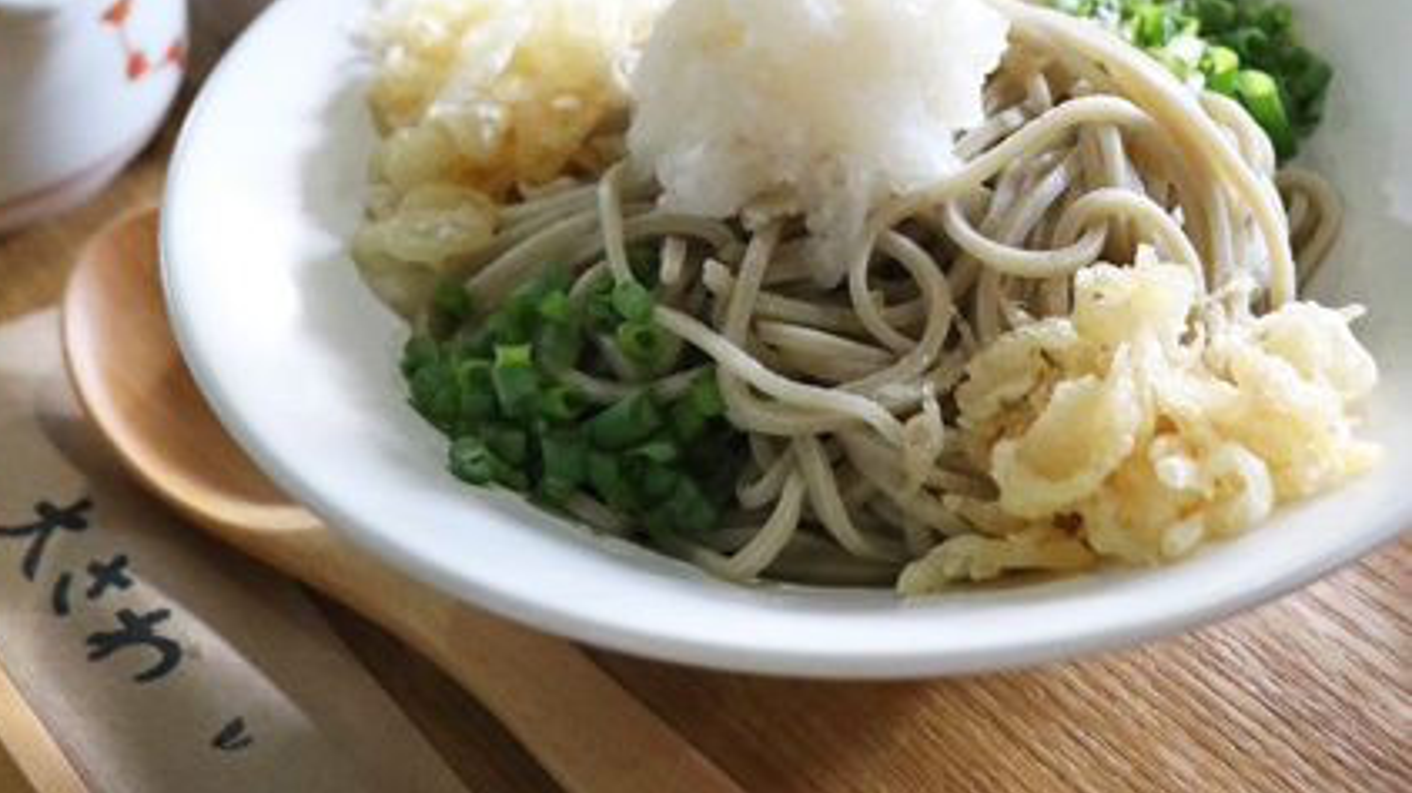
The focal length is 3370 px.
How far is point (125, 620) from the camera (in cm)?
55.3
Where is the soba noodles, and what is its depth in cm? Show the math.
Location: (978, 309)
Endpoints: (426, 319), (1340, 319)
Apparent size = 1340 - 426 = 914 px
Actual size ≈ 14.8 cm
Depth = focal length · actual size / apparent size = 3370 · 14.8 / 914 = 54.6 cm
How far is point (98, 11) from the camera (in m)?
0.604
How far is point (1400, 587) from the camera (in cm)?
53.6
